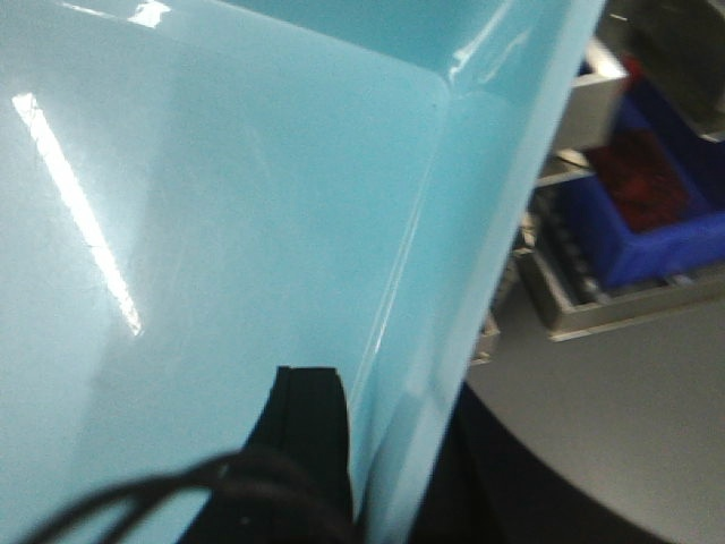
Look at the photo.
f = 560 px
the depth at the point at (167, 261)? about 16.1 cm
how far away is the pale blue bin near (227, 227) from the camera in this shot about 16.7 cm
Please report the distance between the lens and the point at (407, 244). about 16.2 cm
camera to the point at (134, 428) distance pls about 15.4 cm
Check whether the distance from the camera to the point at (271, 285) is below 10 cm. no
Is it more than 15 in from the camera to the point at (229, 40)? no
